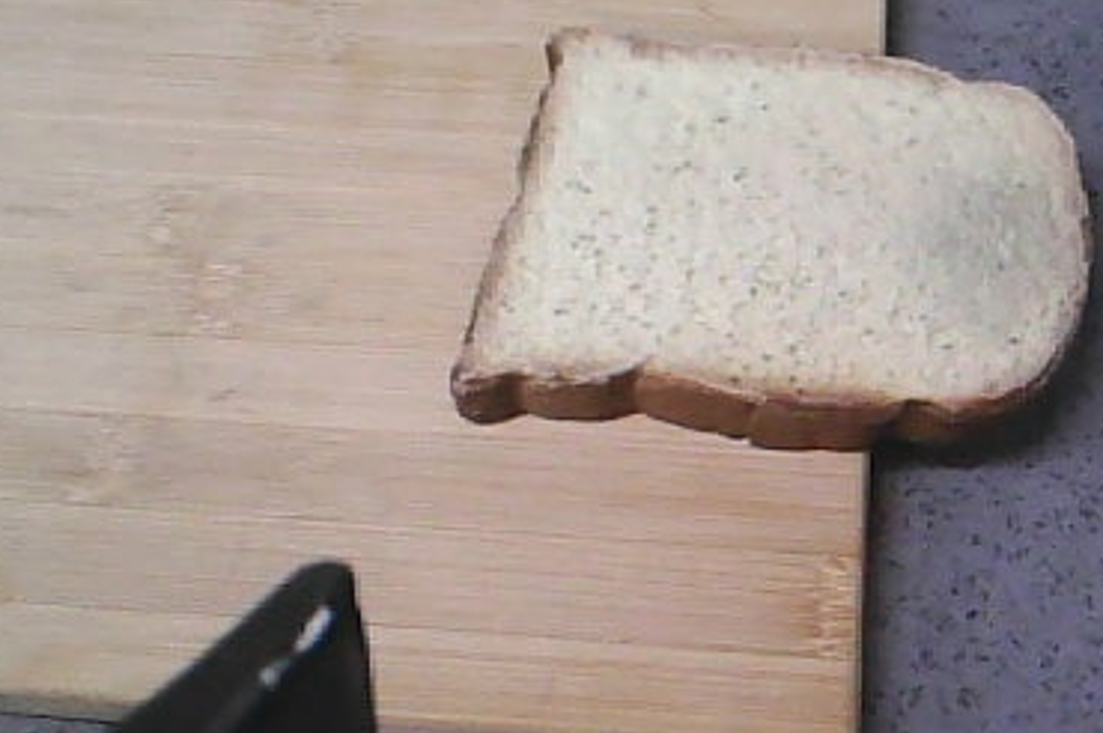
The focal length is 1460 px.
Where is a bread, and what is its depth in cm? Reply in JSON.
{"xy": [791, 248], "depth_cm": 33.8}
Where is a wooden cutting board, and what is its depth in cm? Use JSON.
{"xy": [141, 219], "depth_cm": 36.9}
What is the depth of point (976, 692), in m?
0.309
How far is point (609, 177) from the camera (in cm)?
35.2
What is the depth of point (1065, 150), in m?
0.354
